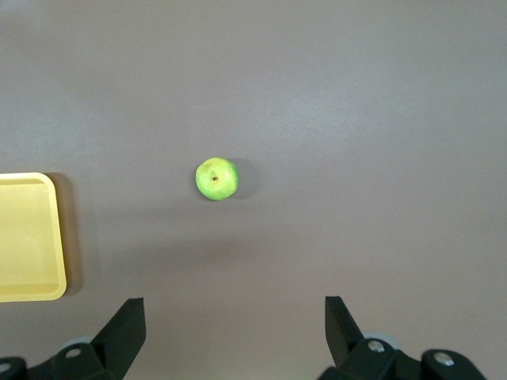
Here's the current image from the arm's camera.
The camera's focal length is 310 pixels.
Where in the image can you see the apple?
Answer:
(215, 177)
